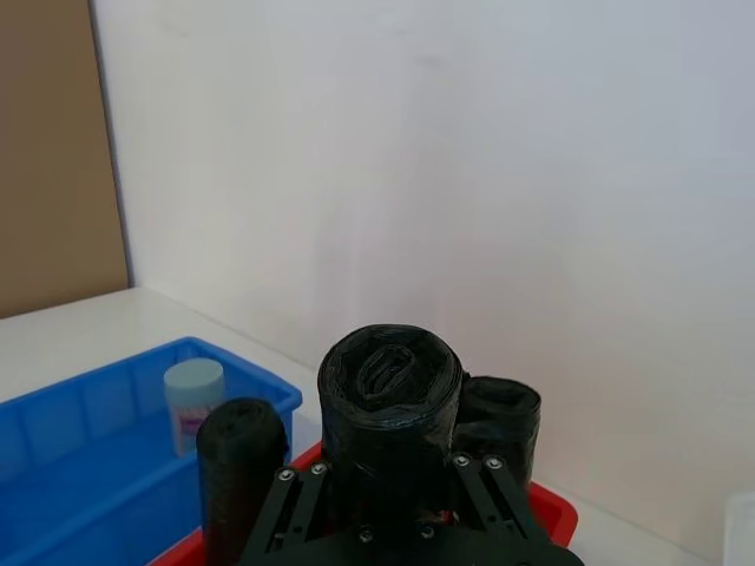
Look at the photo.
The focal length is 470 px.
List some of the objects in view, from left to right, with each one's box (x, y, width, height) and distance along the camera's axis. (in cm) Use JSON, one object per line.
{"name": "blue plastic bin", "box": [0, 337, 302, 229], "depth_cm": 39.8}
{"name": "brown cardboard panel", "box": [0, 0, 127, 317], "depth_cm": 71.6}
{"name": "red plastic tray", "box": [151, 443, 427, 123], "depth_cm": 30.2}
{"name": "white plastic container", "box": [164, 357, 61, 101], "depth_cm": 39.0}

